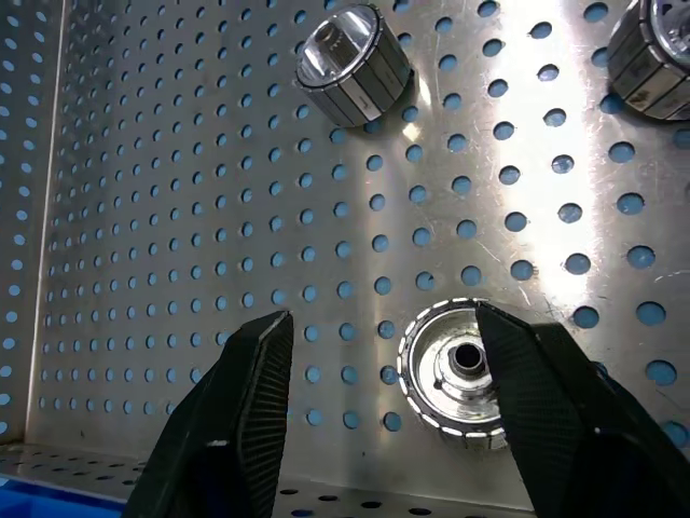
**how wide the shiny silver ribbed roller near (353, 65) is?
Options: 0.041 m | 0.025 m | 0.009 m | 0.015 m**
0.041 m

**What depth does the camera see the shiny silver ribbed roller near (353, 65) at?
Options: 0.098 m | 0.161 m**
0.161 m

